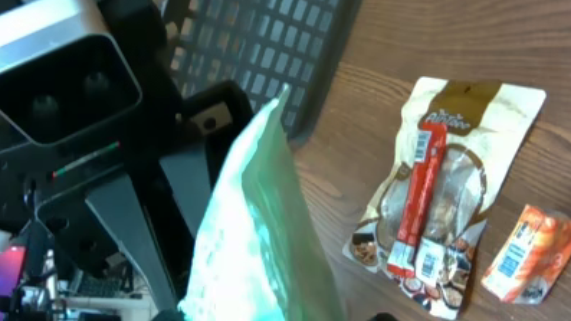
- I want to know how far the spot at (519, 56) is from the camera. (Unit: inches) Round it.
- Roughly 17 inches
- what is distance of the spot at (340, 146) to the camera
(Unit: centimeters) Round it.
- Roughly 64 centimeters
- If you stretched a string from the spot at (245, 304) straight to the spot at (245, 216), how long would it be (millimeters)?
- Roughly 15 millimeters
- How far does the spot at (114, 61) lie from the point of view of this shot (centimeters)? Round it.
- Roughly 15 centimeters
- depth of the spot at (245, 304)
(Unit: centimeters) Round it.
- Roughly 8 centimeters
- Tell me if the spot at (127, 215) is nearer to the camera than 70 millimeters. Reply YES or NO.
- NO
